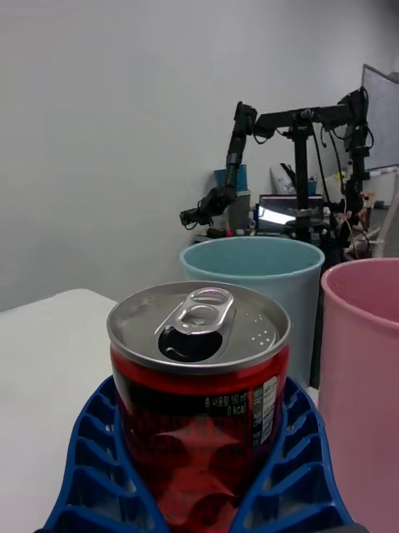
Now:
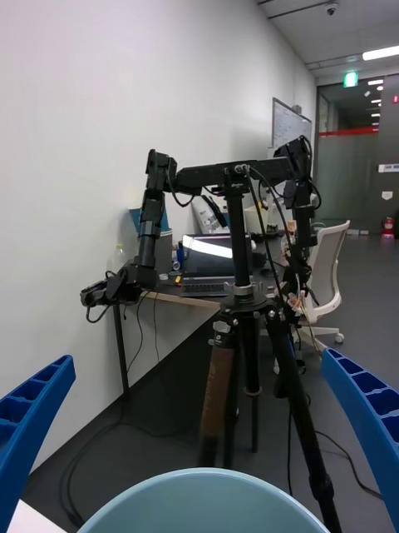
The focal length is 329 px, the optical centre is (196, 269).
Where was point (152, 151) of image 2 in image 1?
[240, 103]
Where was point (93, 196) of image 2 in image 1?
[184, 157]
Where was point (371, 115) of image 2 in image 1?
out of view
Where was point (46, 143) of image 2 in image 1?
[151, 110]
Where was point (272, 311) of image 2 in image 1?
[324, 230]
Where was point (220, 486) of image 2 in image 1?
[265, 243]
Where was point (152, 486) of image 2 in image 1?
[232, 240]
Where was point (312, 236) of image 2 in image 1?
[366, 172]
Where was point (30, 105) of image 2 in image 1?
[141, 78]
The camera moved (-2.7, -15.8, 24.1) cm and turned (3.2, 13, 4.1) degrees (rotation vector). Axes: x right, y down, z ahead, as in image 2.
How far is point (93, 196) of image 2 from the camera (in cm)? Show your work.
In image 1: (184, 157)
Lens distortion: small
Without the rotation = (184, 157) rotated by (-3.2, -13, -4.1) degrees = (101, 177)
Disparity in y = 177 - 196 = -19 px
Pixels from centre = 177 - 269 = -92 px
Depth = (focal length * move down - pixels from centre * move ahead) / disparity = (329 * (-15.8) - (-92) * 24.1) / (-19) = (-5198.2 - (-2217.2)) / (-19) = -2981 / (-19) = 156.9 cm
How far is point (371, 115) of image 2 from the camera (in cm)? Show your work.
In image 1: out of view, so can't triangulate
Estimated depth ~ 562.6 cm
